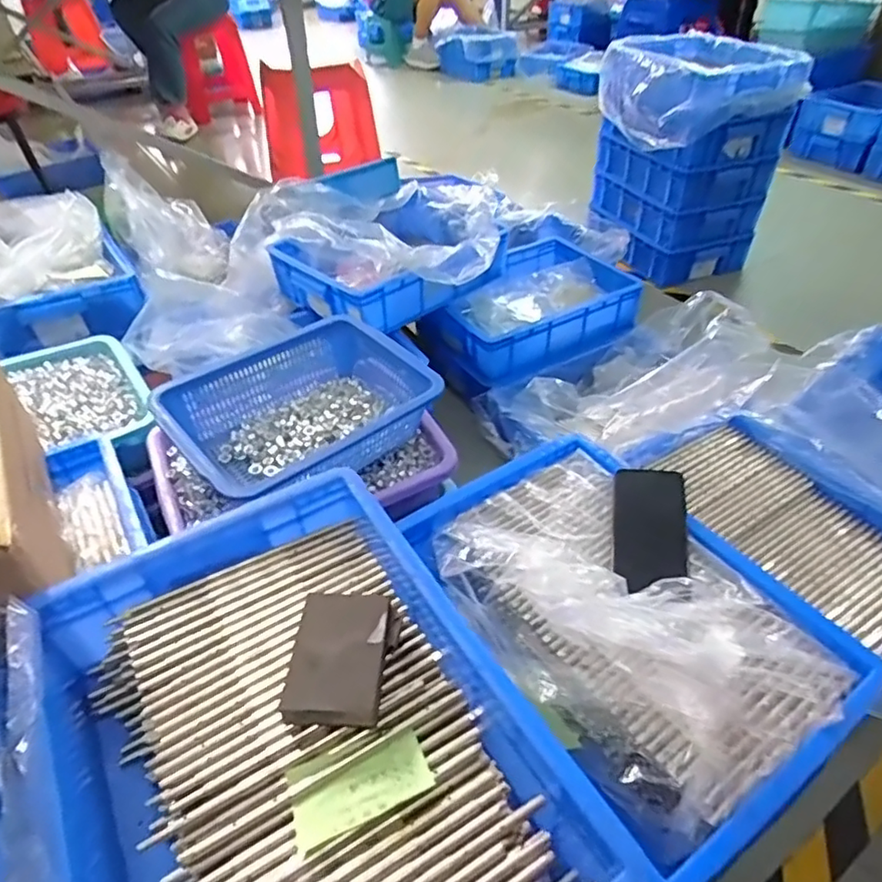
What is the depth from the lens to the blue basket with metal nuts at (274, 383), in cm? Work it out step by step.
Edges: (188, 462), (427, 366)
Physical size parallel to the image plane: about 33.4 cm
Apparent size = sqrt((427 - 188)^2 + (462 - 366)^2) = 258 px
Focal length: about 600 px
Distance from the camera = focal length * physical size / apparent size = 600 * 33.4 / 258 = 77.7 cm
